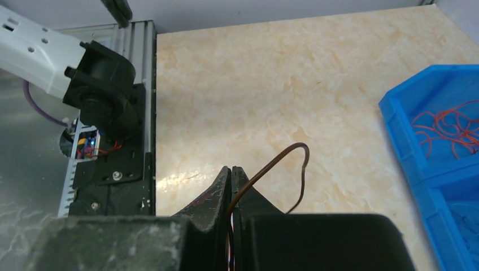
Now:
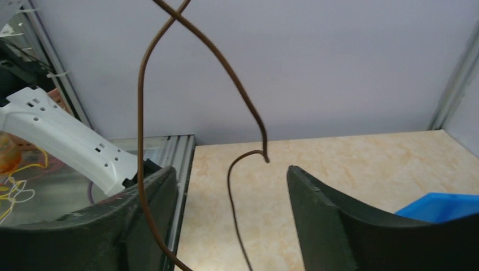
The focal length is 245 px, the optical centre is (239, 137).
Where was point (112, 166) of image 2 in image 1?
[41, 51]
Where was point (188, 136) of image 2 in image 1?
[145, 22]
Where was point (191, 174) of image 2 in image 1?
[157, 68]
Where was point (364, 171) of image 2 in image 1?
[351, 53]
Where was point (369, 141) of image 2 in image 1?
[357, 20]
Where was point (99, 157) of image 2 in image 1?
[16, 39]
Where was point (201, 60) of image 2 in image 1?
out of view
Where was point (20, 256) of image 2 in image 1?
on the gripper
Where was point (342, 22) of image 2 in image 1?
out of view
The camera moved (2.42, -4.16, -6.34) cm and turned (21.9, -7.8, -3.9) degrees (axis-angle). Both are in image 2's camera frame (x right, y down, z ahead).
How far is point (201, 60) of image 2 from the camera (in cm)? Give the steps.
Match in image 1: out of view, so can't triangulate
Depth ≈ 60.3 cm
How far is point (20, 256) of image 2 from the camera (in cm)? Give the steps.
Match in image 1: it moves with the camera, so can't triangulate
Depth ≈ 4.5 cm
